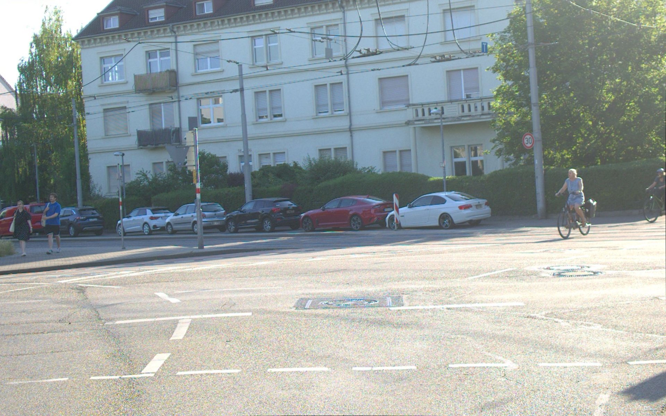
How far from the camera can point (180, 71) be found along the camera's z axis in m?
77.4

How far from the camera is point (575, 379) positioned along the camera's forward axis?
29.4 feet

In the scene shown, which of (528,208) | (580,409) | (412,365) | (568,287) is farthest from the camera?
(528,208)

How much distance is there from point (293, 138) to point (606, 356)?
64.7m

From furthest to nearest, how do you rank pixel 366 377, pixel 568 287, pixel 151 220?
pixel 151 220, pixel 568 287, pixel 366 377

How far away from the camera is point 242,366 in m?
9.65

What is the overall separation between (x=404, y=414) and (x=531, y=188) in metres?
39.1

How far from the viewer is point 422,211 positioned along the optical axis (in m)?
46.0

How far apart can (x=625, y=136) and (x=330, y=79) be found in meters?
26.8

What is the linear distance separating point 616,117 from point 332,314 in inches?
1478

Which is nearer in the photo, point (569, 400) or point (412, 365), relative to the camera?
point (569, 400)

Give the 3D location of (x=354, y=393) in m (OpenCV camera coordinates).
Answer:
(0.17, 1.34, 8.49)

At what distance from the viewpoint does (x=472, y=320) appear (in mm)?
12191

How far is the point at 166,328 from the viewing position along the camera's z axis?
12.3m

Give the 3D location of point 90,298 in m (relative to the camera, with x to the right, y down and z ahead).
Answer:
(-3.30, 1.29, 16.32)

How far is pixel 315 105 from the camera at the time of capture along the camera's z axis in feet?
241

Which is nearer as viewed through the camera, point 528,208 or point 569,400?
point 569,400

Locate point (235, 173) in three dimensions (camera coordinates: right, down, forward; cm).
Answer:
(-508, -163, 6363)

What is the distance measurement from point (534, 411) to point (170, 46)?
72915mm

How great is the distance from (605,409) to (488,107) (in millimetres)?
58776

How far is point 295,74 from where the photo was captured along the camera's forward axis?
243ft

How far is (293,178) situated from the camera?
2320 inches

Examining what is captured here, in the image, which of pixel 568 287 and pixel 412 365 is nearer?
pixel 412 365
